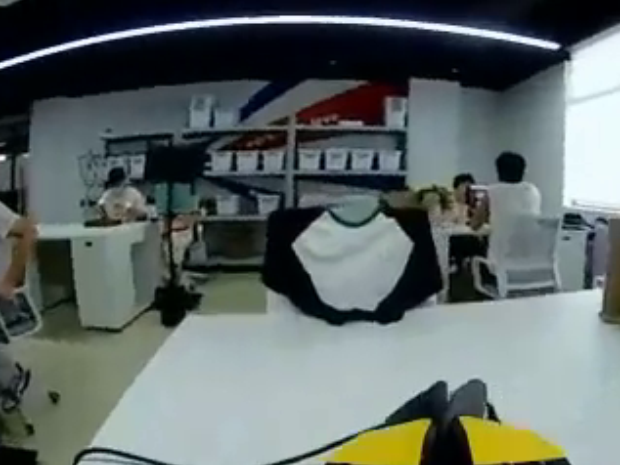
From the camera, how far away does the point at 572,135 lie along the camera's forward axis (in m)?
3.509

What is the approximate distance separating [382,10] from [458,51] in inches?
62.99

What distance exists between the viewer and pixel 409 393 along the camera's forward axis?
57.9 centimetres

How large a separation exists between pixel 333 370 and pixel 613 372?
1.593ft

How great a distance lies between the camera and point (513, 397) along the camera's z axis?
20.36 inches

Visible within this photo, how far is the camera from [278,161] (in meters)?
5.052

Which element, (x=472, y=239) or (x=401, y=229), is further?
(x=472, y=239)

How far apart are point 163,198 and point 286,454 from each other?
3.502m

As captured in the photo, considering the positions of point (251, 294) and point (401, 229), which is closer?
point (401, 229)

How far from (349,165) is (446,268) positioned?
8.094 ft

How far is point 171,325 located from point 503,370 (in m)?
3.067

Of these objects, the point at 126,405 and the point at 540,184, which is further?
the point at 540,184

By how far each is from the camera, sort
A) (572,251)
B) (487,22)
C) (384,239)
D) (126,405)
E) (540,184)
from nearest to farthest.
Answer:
(126,405) < (384,239) < (572,251) < (487,22) < (540,184)

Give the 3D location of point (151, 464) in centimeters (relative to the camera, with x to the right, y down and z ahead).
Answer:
(-21.7, 26.6, 42.0)

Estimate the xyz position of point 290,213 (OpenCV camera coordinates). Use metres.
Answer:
(-0.054, -0.050, 1.124)

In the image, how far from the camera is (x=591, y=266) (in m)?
2.789

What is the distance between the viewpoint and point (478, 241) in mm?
2891

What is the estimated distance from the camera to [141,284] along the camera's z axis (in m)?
3.572

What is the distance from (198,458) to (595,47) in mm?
4340

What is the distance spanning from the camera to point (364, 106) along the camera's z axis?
5128mm

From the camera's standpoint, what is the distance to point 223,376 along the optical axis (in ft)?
2.222

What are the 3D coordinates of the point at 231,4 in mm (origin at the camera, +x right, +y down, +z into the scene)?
(-858, -1991, 3297)

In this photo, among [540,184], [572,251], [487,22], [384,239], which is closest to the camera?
[384,239]
